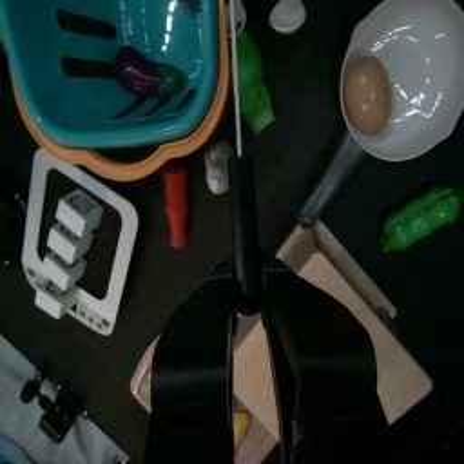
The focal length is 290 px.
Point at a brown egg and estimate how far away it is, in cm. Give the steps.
Position in the image: (367, 86)
Opposite edges: (343, 95), (390, 95)
Span in the image = 390 - 343 = 47 px
Physical span ≈ 4.3 cm
Distance from the camera = focal length × physical span / span in the image = 290 × 4.3 / 47 = 26.5 cm
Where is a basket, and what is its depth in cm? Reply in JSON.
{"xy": [62, 53], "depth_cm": 27.9}
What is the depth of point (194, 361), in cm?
7.1
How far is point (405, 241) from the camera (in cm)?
30.4
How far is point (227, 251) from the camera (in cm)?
37.5
